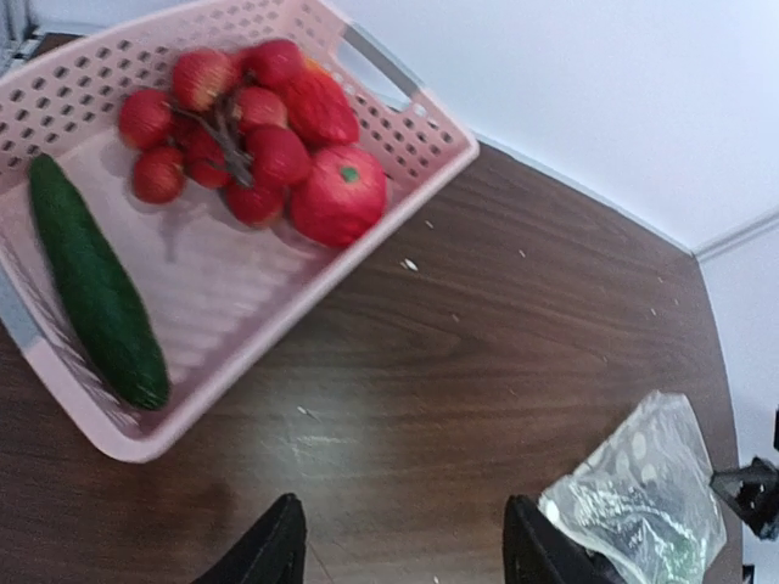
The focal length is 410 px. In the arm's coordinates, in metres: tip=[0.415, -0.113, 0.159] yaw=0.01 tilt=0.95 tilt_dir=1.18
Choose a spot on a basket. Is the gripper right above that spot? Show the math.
Basket: at (223, 288)
Spot straight below the gripper: (277, 489)
Gap right in the picture ~ -0.048 m
Gap up in the picture ~ 0.116 m
Picture right, in the arm's axes = (cos(yaw), sin(yaw)) = (cos(0.01), sin(0.01)) = (1.000, 0.010)
Picture up, in the arm's axes = (-sin(yaw), cos(yaw)) = (-0.010, 1.000)
Move = gap right * picture right + gap up * picture up = -0.048 * (1.000, 0.010) + 0.116 * (-0.010, 1.000) = (-0.049, 0.116) m
Goal = tip + move = (0.415, -0.113) + (-0.049, 0.116) = (0.366, 0.003) m
Length of the move = sqrt((-0.049)**2 + 0.116**2) = 0.126 m
Lined up (within 0.02 m)? 0.126 >= 0.02, so no
